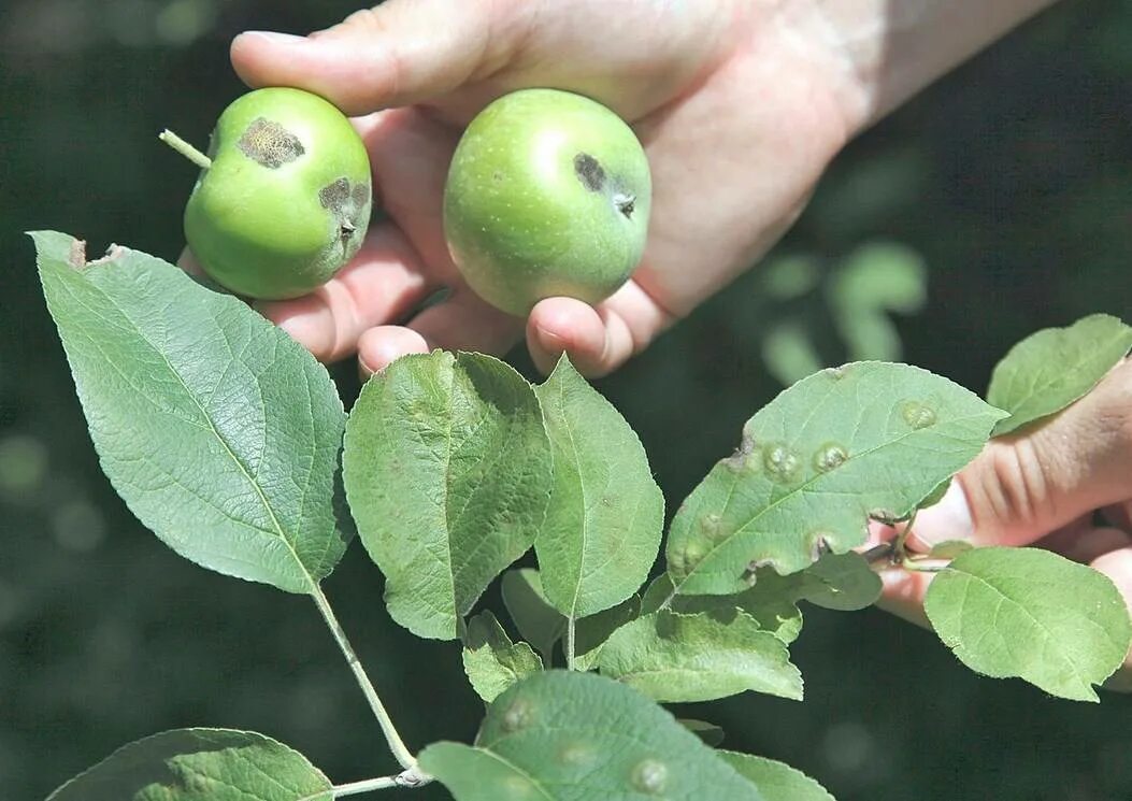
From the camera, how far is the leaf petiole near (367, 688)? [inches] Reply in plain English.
The depth is 10.8 in.
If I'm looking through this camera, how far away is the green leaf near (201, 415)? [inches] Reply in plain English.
It's roughly 11.0 in from the lens.
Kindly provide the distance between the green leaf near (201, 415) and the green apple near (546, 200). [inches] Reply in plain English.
Close to 4.3 in.
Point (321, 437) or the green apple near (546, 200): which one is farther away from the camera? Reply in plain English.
The green apple near (546, 200) is the more distant one.
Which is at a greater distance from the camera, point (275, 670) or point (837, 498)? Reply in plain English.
My answer is point (275, 670).
